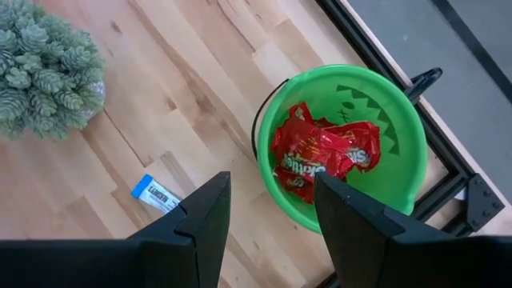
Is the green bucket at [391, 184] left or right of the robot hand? right
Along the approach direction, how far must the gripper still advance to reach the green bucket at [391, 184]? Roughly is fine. 6 in
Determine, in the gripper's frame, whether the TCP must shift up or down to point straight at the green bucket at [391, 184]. down
